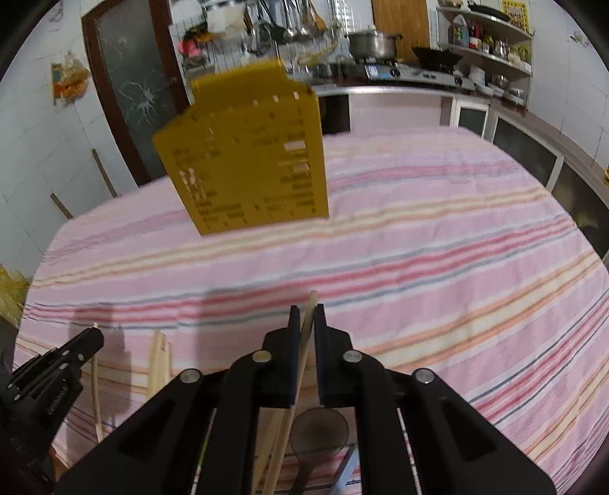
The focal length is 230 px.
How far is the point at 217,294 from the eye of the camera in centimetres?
19.7

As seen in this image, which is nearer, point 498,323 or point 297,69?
point 498,323

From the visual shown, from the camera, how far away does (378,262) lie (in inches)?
7.74

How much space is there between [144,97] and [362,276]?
1.677m

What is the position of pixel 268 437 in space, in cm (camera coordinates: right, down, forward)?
(-2.4, 12.2, 11.6)

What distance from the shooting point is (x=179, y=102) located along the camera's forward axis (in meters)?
1.104

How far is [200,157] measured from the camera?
0.186 m

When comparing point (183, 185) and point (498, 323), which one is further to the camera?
point (183, 185)

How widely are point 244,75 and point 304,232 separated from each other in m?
0.184

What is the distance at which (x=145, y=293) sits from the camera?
0.675ft

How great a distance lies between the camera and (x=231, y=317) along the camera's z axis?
0.592 feet

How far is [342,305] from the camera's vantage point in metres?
0.176

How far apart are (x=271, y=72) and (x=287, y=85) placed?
2.3cm

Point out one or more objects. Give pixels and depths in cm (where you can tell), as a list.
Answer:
- yellow perforated utensil holder (246, 168): 20.1 cm
- dark spoon bowl (319, 426): 11.9 cm
- dark door (130, 87)

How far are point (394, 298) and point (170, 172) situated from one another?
23.2 centimetres

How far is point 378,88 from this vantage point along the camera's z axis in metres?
0.778

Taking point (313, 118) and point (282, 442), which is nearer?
point (282, 442)

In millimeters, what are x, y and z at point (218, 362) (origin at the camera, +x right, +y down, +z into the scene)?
(-66, 85, 155)
